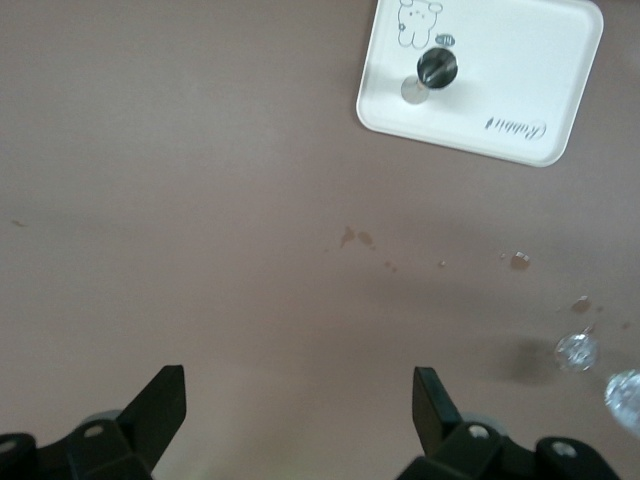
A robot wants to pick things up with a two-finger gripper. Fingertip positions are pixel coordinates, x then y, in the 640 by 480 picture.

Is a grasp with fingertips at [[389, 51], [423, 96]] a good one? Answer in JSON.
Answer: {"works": false, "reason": "slips"}

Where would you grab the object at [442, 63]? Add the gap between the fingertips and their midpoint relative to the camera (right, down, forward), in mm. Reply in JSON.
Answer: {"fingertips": [[413, 51], [450, 94]], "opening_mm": 67, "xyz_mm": [131, -205, 463]}

